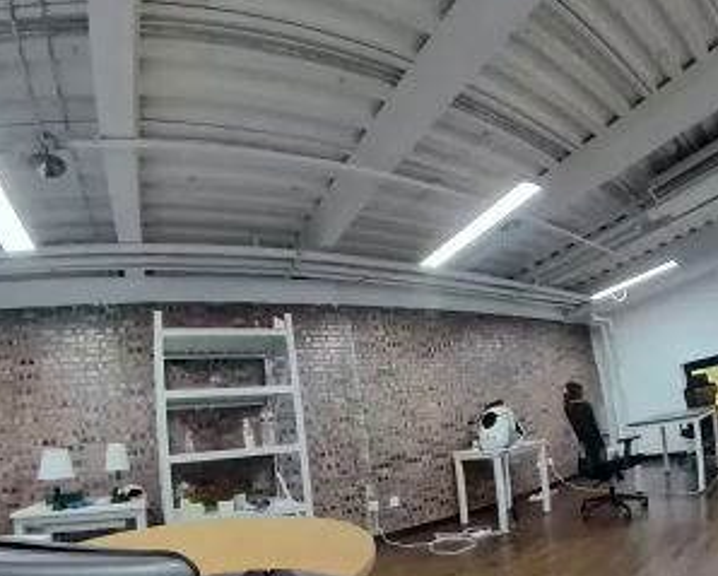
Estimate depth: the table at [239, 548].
0.8 meters
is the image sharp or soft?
soft, a bit blurry
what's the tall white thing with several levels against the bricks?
It's an open shelving unit.
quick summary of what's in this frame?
An indoor room with a brick wall, an exposed beamed ceiling with strip lights, a white shelf unit, several tables and a black office chair.
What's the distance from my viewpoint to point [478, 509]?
3.5 meters
